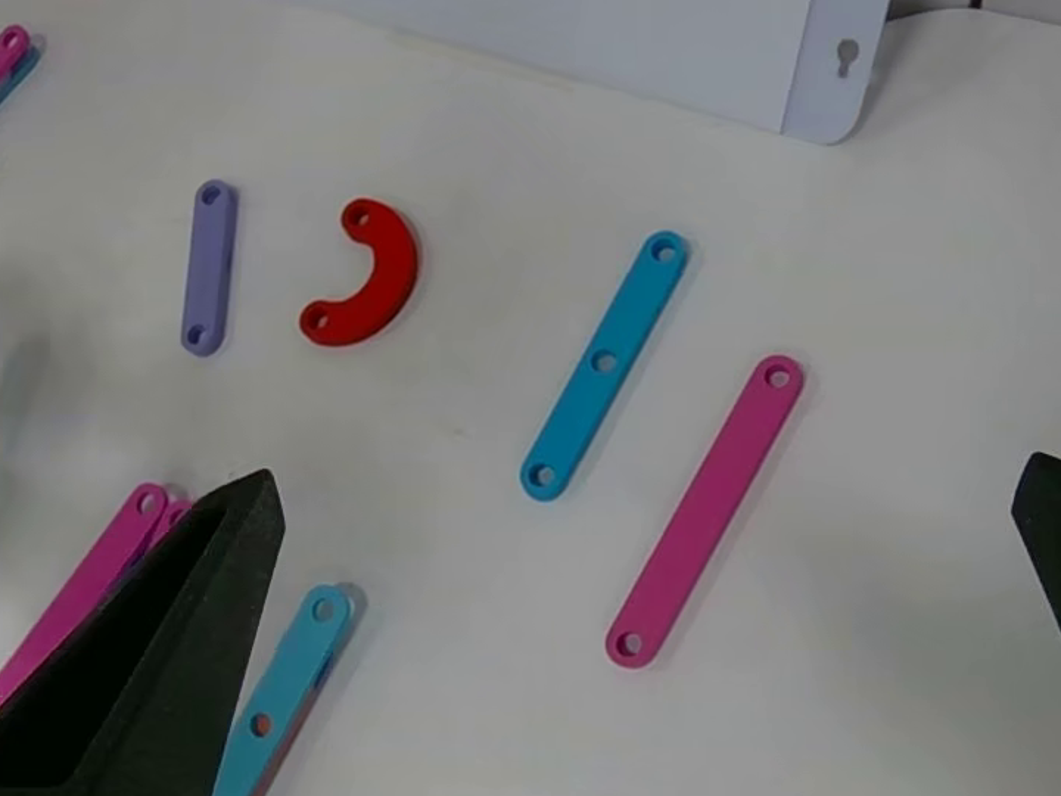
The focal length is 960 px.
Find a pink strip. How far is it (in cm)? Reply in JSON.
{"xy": [749, 434], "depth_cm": 35.4}
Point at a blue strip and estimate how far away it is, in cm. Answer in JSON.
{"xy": [591, 389], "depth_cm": 37.5}
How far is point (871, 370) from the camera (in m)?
0.355
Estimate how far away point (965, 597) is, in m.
0.326
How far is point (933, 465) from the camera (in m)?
0.340
